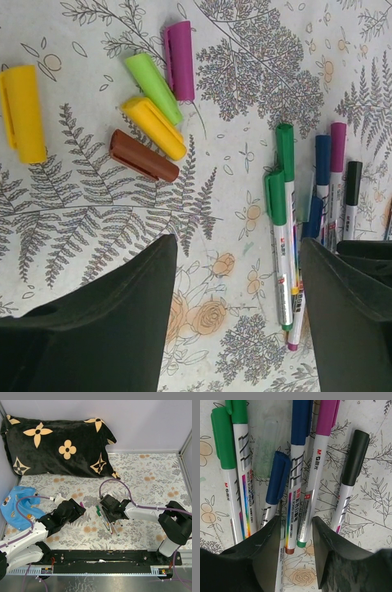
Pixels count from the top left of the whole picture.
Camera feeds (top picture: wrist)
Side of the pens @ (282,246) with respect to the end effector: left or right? Right
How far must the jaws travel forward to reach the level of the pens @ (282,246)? 6.6 centimeters
